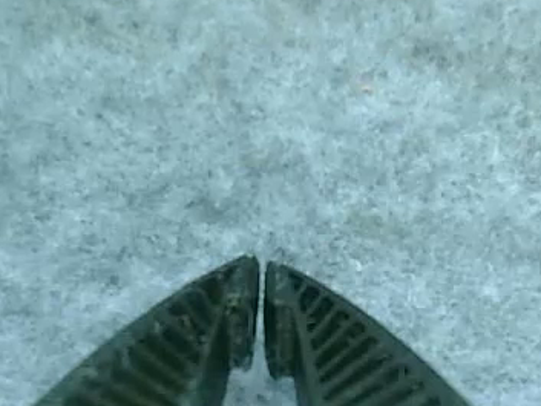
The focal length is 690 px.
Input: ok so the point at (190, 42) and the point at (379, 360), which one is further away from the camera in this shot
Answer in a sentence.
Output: The point at (190, 42) is further.
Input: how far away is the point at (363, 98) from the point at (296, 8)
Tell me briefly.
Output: Just about 2.3 cm.
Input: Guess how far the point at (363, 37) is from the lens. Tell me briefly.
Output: 13.9 cm from the camera.
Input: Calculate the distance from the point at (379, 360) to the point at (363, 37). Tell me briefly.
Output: Approximately 6.8 cm.
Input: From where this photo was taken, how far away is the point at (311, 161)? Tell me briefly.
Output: 13.8 cm.
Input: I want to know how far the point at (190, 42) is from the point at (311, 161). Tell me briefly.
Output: Straight line: 3.5 cm.
